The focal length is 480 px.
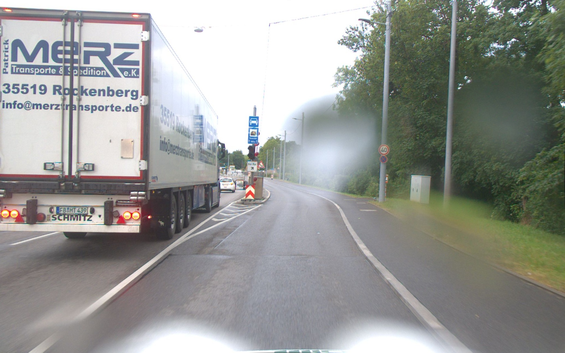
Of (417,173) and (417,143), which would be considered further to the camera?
(417,173)

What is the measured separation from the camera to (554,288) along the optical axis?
634 centimetres

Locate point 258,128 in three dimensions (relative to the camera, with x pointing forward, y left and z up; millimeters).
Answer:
(27083, 1629, 2441)

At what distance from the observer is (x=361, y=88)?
4506 centimetres

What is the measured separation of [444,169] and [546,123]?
23.3ft

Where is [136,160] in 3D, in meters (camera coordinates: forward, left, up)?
(7.40, 2.35, 0.20)

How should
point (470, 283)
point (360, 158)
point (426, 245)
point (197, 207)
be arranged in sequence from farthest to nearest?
point (360, 158)
point (197, 207)
point (426, 245)
point (470, 283)

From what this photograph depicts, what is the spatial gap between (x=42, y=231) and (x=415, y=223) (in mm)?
11056

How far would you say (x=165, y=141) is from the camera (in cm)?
927

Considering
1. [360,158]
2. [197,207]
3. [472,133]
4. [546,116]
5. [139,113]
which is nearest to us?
[139,113]

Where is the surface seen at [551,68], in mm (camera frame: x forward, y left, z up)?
(10583, -5881, 2231)

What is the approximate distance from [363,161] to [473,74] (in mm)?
18923

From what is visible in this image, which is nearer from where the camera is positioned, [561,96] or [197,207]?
[561,96]

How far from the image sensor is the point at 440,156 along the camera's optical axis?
3259 centimetres

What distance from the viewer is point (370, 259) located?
884 cm

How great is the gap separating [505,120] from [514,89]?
2.09 meters

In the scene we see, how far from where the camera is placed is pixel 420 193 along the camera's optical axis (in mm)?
29790

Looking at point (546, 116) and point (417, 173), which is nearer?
point (546, 116)

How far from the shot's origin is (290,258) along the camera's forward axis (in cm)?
904

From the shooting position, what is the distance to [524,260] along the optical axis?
823 cm

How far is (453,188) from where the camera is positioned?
29661 millimetres

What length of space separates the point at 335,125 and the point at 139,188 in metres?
53.2

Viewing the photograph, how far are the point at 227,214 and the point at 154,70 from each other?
10702 millimetres
